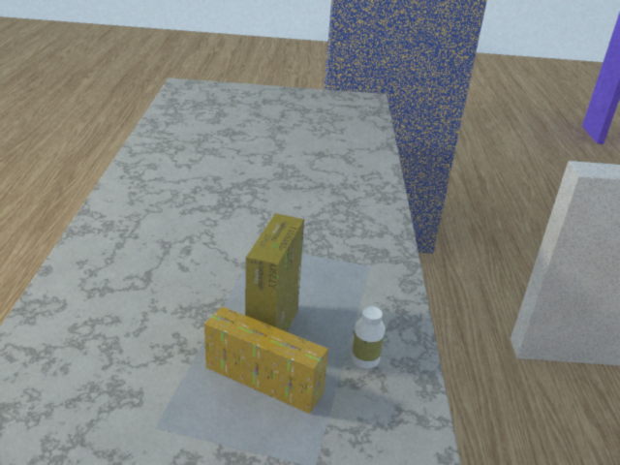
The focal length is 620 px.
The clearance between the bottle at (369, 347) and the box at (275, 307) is 4.4 inches.
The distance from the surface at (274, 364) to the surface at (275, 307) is 3.4 inches.
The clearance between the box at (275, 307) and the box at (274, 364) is 0.4 inches.
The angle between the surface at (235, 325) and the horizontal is 0°.
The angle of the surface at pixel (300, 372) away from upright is 0°.
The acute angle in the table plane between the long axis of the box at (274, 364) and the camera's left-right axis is 27°.
